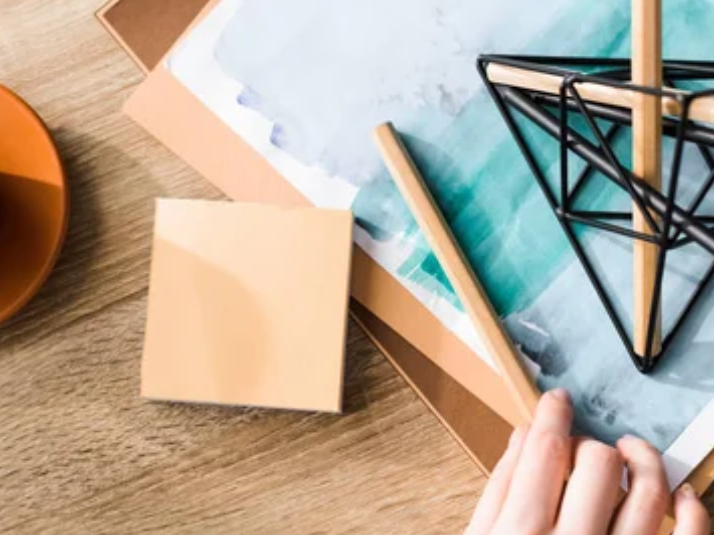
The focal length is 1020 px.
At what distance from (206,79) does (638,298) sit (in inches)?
10.2

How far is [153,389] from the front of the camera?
1.76ft

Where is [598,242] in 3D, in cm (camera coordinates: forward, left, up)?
(54, -13, 1)

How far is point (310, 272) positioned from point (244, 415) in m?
0.09

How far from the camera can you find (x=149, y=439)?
549 mm

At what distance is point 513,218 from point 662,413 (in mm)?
129

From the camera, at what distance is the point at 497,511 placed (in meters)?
0.52

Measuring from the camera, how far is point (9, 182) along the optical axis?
55 centimetres

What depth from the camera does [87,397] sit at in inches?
21.7

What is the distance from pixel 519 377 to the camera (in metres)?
0.53

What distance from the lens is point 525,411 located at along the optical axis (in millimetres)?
530

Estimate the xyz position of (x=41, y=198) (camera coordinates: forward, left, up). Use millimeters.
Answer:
(547, 168, 37)

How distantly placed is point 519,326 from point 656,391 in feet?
0.26

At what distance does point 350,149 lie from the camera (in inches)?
21.8

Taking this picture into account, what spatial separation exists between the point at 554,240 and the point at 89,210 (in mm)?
252

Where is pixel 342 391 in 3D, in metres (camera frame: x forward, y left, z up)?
(0.54, 0.01, -0.07)

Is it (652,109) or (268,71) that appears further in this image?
(268,71)

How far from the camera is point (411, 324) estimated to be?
54cm

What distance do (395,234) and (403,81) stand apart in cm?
8
